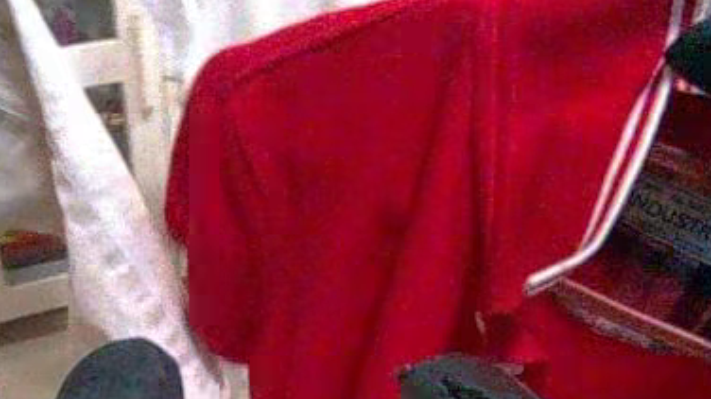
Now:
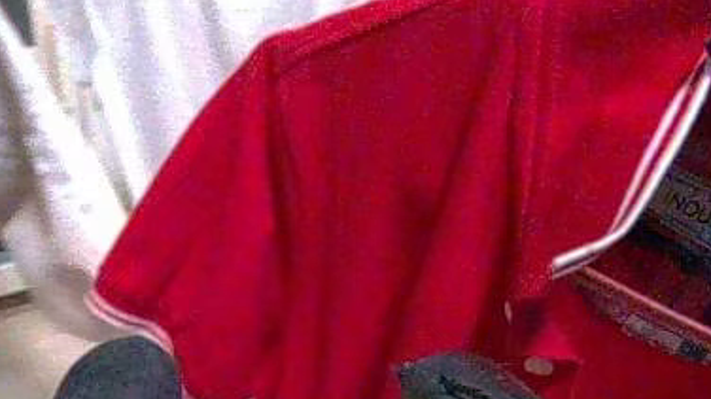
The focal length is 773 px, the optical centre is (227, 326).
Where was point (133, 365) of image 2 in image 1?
on the gripper
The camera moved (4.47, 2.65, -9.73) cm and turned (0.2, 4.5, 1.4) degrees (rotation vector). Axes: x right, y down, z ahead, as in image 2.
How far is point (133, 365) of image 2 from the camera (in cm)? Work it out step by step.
In image 1: it moves with the camera, so can't triangulate
Estimated depth ≈ 8.9 cm
